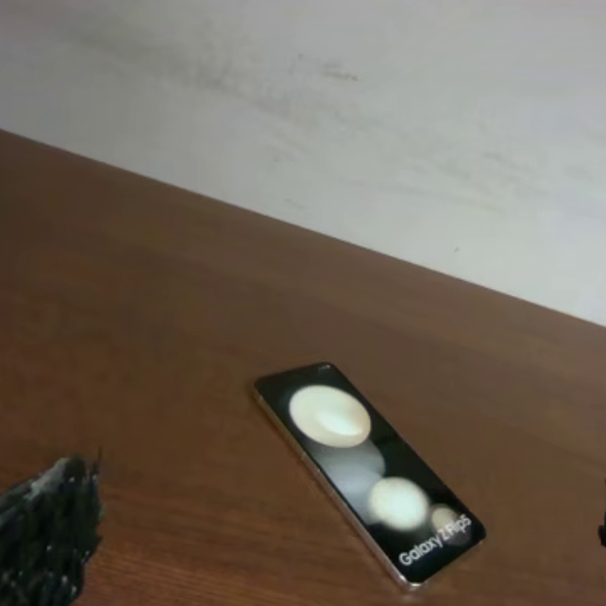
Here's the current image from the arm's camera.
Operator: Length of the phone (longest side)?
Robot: ~16.2 cm
